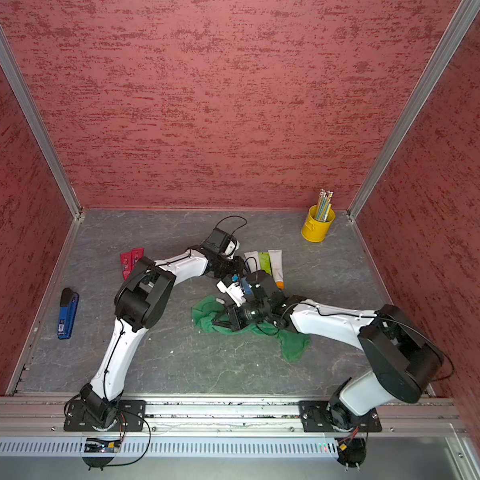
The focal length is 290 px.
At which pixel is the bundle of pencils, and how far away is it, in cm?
(326, 197), 105.4 cm
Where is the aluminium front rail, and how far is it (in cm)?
(420, 416), 77.1 cm
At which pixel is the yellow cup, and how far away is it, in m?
(314, 230), 1.081 m
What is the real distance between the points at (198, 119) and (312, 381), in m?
0.865
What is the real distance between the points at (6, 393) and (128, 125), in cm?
88.9
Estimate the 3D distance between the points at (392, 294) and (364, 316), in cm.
65.1
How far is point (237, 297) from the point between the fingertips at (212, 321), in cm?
11.1
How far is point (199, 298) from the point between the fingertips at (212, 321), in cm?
14.8
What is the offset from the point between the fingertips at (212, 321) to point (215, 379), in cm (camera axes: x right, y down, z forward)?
0.8, 15.5, -2.5
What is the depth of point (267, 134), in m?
0.986
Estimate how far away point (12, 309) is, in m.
0.858
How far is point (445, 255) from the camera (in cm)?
80.2
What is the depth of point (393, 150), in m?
1.016
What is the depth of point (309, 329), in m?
0.613
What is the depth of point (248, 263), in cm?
105.8
